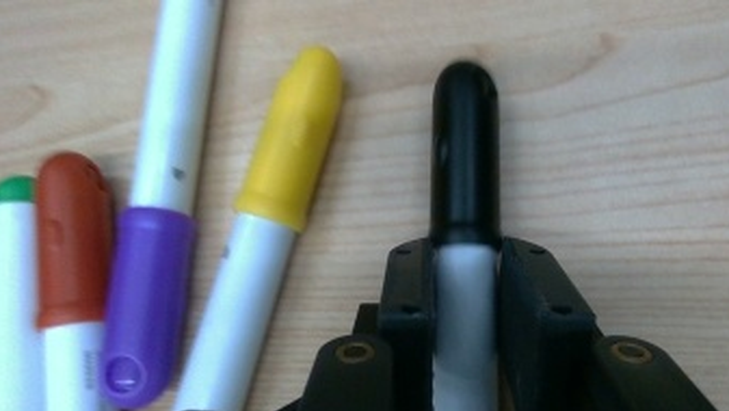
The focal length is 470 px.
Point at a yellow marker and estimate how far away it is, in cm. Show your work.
Position in the image: (275, 206)
Opposite edges: (235, 225), (291, 243)
Apparent span = √((291 − 235)² + (243 − 225)²) = 59 px
Physical span ≈ 1.3 cm
Distance from the camera = focal length × physical span / apparent span = 470 × 1.3 / 59 = 10.4 cm
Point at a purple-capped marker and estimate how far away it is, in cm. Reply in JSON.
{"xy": [165, 152], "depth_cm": 11.8}
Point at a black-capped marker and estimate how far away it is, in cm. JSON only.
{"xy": [464, 269], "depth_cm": 9.1}
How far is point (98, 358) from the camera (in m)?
0.112
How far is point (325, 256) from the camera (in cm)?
12.1
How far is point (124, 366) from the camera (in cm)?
10.8
